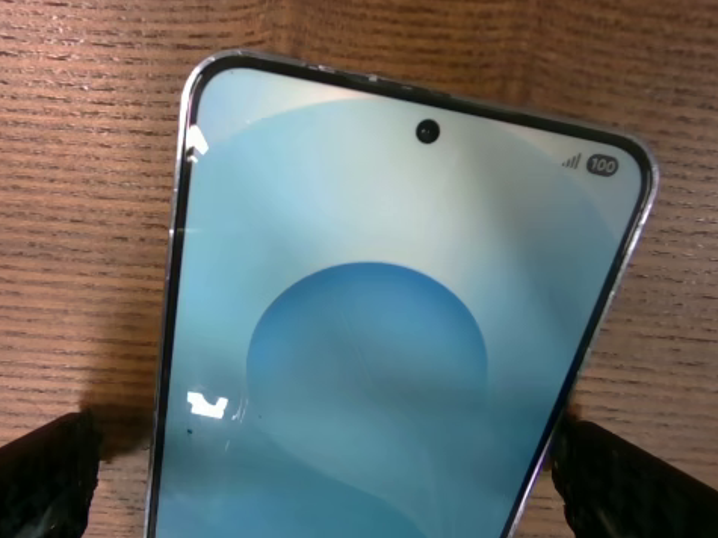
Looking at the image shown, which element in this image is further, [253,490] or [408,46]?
[253,490]

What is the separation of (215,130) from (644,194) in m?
0.07

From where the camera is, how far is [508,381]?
0.302 feet

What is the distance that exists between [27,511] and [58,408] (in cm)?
2.4

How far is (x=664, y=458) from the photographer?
3.97 inches

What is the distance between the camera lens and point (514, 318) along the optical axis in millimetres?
88

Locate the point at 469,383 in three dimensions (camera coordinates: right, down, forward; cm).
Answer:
(2.0, 2.1, 9.1)

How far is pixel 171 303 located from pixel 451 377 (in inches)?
2.05

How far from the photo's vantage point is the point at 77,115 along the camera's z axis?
0.08m

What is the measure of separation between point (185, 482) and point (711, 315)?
4.12 inches

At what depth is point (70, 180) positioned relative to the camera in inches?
3.14

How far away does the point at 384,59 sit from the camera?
0.248 feet

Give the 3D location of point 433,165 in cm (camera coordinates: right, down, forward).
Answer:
(1.2, -1.6, 7.9)

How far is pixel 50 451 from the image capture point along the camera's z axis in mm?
77

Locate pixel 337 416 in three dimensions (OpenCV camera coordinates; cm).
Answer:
(-0.4, 2.8, 9.2)

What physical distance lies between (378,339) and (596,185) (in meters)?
0.04

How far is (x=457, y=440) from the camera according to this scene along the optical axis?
0.10m

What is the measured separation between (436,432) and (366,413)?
0.01 metres

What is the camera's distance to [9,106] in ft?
0.25

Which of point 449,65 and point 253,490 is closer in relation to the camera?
point 449,65
